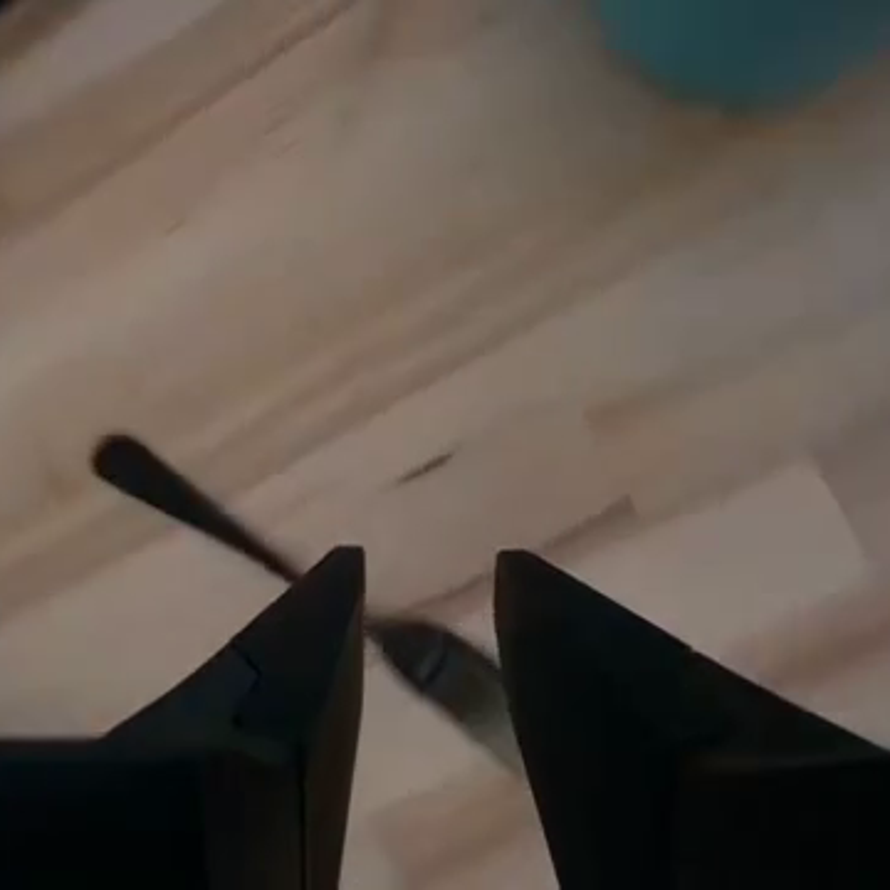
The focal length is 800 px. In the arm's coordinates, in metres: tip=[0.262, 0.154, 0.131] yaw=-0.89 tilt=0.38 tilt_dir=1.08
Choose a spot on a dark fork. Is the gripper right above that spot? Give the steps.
Dark fork: at (191, 515)
Spot straight below the gripper: (474, 514)
Error right in the image ≈ -0.093 m
Error up in the image ≈ -0.001 m
Image right, in the arm's axes = (cos(yaw), sin(yaw)) = (cos(-0.89), sin(-0.89)) = (0.629, -0.777)
Image up, in the arm's axes = (-sin(yaw), cos(yaw)) = (0.777, 0.629)
Move = error right · image right + error up · image up = -0.093 · (0.629, -0.777) + (-0.001) · (0.777, 0.629) = (-0.059, 0.072) m
New position = tip + move = (0.262, 0.154) + (-0.059, 0.072) = (0.203, 0.226) m
Length of the move = √((-0.059)² + 0.072²) = 0.093 m
Lined up (within 0.02 m)? 0.093 ≥ 0.02, so no
